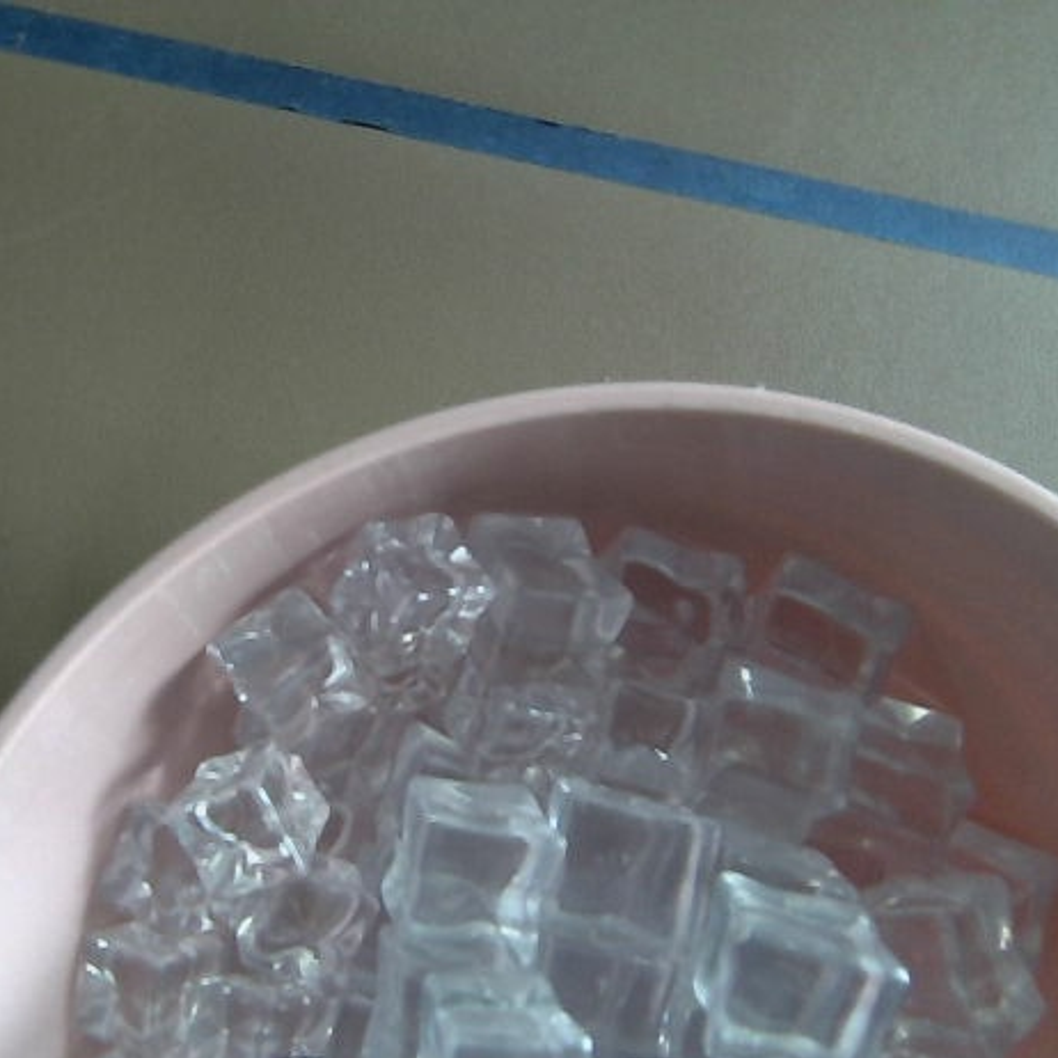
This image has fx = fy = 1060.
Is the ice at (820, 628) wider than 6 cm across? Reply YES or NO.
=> NO
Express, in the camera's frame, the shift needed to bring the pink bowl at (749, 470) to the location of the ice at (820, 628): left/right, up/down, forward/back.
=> 2.2 cm to the right, 2.5 cm down, 2.7 cm forward
